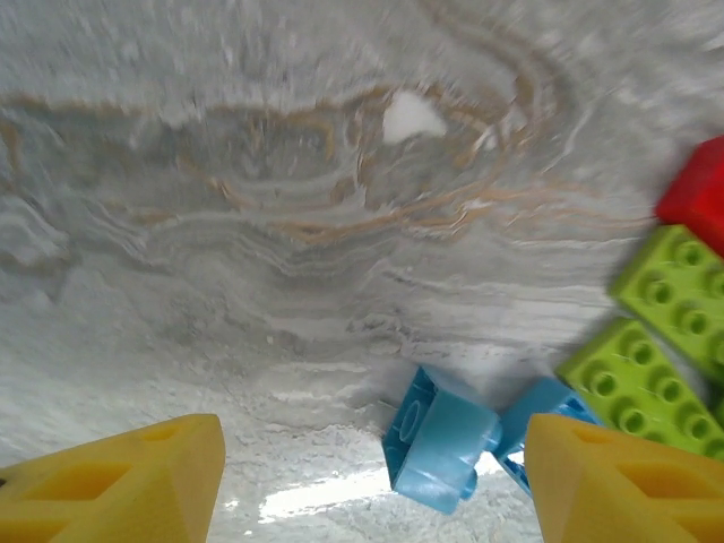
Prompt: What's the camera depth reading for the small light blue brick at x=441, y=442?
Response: 12.3 centimetres

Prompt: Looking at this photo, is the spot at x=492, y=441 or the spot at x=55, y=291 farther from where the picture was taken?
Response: the spot at x=55, y=291

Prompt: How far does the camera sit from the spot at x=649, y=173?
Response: 15.6 centimetres

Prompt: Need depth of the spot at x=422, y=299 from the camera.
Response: 15.3 centimetres

